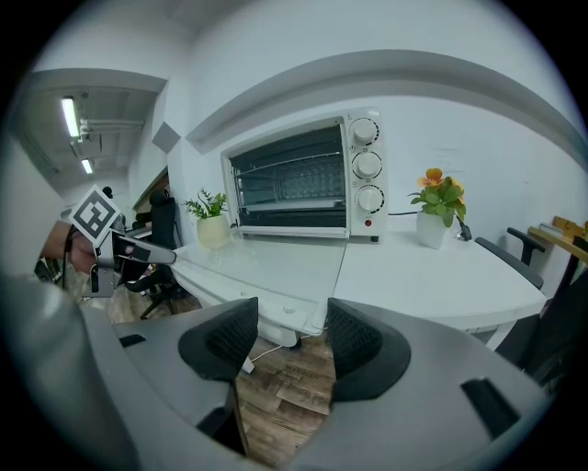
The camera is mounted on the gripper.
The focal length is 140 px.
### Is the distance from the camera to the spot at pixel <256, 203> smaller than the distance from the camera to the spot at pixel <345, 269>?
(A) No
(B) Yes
(A)

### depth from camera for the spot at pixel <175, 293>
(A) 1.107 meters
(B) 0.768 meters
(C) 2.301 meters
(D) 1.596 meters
(A)

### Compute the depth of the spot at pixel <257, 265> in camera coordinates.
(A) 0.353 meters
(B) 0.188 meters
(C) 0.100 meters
(B)

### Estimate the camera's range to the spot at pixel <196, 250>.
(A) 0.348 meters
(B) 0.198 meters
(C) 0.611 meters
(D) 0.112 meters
(A)

